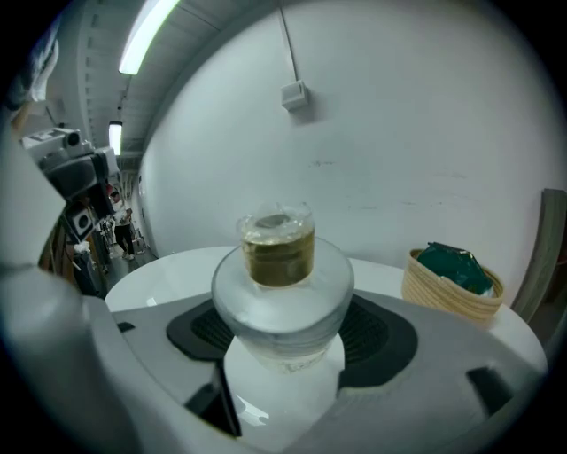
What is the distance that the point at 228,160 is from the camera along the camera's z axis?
0.623 m

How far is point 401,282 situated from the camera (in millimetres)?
266

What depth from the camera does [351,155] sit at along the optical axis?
377mm

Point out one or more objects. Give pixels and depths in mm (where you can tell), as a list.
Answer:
- small container (281,286)
- white oval table (168,270): 439 mm
- green packet (456,268)

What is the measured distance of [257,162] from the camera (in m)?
0.544

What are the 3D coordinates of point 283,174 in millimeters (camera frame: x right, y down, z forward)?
(-4, -193, 501)

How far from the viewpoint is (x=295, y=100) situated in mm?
366

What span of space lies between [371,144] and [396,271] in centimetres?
39.3

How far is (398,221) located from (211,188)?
2.990ft

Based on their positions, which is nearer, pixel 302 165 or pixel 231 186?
pixel 302 165

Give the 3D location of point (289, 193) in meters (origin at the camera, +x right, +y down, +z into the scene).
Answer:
(0.020, -0.116, 0.508)

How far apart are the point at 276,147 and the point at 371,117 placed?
13.97 inches

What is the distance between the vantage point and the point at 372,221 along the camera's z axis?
0.390 m

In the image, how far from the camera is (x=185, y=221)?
1.016 metres

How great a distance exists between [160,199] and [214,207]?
4.319 ft

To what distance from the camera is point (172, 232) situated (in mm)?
1288

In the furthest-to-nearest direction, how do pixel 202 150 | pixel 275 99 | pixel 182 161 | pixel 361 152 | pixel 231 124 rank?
pixel 182 161 → pixel 202 150 → pixel 231 124 → pixel 275 99 → pixel 361 152

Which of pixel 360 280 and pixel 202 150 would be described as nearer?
pixel 360 280
